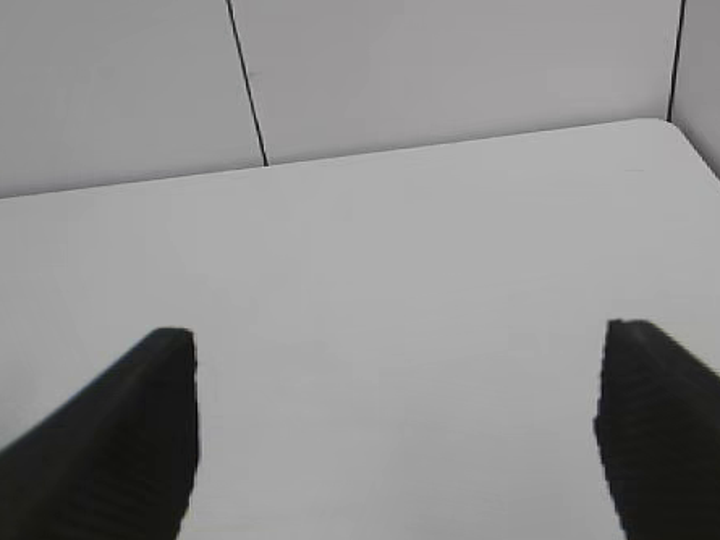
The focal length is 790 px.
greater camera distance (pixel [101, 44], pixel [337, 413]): Pixel [101, 44].
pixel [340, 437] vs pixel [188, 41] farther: Pixel [188, 41].
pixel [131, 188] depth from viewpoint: 72 cm.
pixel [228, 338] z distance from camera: 55 cm.
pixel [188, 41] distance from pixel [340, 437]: 36 cm.
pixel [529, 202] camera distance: 62 cm.
